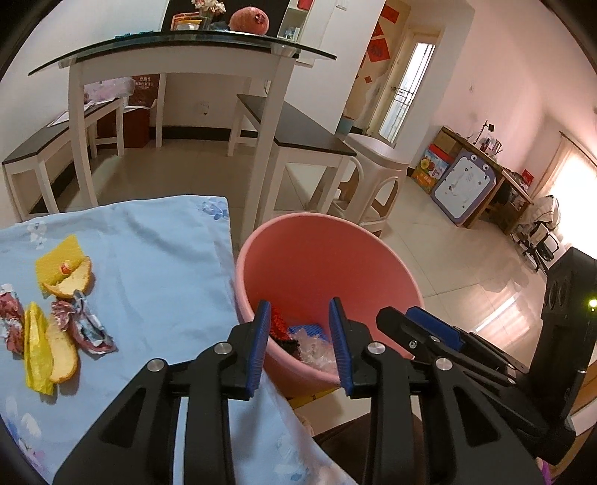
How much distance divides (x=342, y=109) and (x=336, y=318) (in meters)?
1.98

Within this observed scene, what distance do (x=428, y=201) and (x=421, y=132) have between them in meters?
0.78

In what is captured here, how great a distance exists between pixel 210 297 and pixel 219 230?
3.79 inches

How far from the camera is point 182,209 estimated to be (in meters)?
0.27

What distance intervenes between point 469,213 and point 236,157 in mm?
2078

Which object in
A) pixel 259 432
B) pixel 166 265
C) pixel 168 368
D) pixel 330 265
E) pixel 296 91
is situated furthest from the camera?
pixel 296 91

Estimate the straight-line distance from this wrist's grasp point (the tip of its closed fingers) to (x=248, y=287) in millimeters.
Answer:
122

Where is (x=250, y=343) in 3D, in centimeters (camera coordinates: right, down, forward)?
(-1.9, 3.9, 8.4)

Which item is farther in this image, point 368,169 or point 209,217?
point 368,169

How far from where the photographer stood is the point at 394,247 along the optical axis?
1251 mm

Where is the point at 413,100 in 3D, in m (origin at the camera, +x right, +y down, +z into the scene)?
(1.312, -1.651, 1.996)

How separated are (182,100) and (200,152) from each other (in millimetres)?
463

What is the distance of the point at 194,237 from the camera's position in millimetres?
252

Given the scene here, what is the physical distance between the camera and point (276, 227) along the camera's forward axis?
10.74 inches

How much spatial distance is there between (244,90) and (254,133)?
430 mm

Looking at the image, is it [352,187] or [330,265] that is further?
[352,187]

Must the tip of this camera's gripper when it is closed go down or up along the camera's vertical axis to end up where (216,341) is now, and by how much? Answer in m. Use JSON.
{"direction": "down", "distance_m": 0.051}

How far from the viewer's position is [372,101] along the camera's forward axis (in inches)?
106.78

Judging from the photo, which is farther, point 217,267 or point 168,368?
point 217,267

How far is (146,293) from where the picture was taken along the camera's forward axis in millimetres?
194

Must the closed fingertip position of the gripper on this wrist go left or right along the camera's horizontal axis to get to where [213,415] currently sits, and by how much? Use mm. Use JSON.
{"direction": "left", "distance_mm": 23}

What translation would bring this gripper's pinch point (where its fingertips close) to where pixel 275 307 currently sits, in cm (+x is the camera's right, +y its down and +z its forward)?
(-3.6, 5.9, 20.9)

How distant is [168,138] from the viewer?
4.679 ft

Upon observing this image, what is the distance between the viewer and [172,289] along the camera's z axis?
0.21m

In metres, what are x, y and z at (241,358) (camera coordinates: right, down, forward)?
(-0.021, 0.042, 0.075)

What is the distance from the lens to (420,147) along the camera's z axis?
6.883 ft

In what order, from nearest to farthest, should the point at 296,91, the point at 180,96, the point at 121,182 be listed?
the point at 121,182, the point at 180,96, the point at 296,91
